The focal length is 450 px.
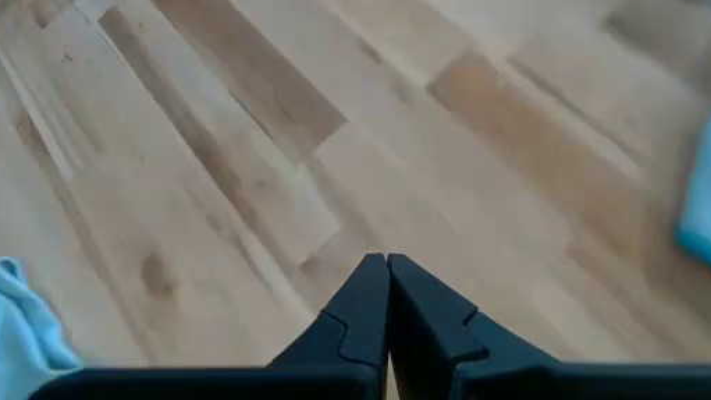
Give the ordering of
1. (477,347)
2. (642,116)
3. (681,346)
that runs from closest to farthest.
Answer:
(477,347), (681,346), (642,116)

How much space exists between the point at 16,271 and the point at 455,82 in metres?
0.311

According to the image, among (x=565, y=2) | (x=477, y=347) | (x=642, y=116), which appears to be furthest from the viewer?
(x=565, y=2)

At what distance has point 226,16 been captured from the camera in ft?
1.074

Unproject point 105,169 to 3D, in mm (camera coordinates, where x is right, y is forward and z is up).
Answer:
(-176, 312, 22)

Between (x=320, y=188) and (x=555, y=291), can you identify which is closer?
(x=555, y=291)

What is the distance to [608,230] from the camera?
0.220 m

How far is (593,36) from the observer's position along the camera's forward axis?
0.251 m

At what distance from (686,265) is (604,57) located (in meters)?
0.115

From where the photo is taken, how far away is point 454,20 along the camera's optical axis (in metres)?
0.278

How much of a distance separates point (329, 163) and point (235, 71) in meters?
0.102

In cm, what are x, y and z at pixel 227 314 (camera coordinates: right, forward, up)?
(-7.3, 25.7, -6.5)

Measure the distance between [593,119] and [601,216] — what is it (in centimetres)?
5.3

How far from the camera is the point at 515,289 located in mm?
223

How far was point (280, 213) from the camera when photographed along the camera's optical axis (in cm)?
26.8

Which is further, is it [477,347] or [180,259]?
[180,259]

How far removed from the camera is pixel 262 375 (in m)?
0.035

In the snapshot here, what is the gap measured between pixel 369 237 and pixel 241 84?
0.465ft

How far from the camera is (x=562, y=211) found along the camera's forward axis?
0.228 m

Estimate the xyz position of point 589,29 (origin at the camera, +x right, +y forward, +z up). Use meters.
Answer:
(0.131, 0.253, 0.095)

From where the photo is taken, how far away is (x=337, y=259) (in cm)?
25.1

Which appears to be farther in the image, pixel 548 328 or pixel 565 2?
pixel 565 2

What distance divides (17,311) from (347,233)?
0.716 feet
